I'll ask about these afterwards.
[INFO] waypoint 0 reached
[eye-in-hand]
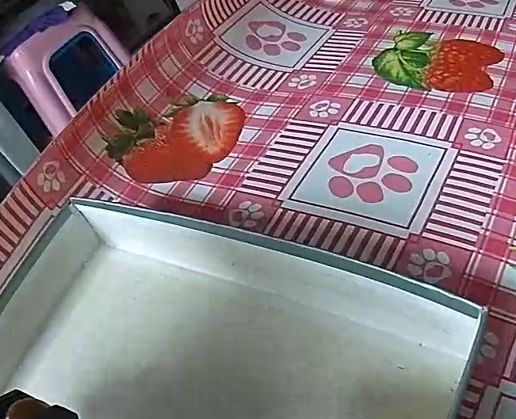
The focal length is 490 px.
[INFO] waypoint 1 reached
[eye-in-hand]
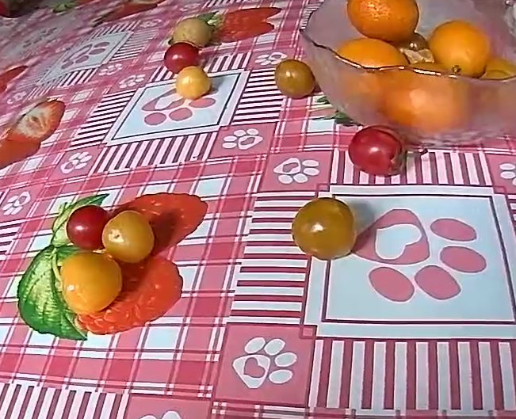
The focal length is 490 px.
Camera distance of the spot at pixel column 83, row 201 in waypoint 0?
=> Around 242 millimetres.
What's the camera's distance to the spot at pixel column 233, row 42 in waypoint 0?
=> Estimated at 363 millimetres.
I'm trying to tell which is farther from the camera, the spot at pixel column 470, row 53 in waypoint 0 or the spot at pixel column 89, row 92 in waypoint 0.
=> The spot at pixel column 89, row 92 in waypoint 0, I'd say.
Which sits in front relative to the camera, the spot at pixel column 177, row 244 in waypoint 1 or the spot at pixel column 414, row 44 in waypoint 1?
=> the spot at pixel column 177, row 244 in waypoint 1
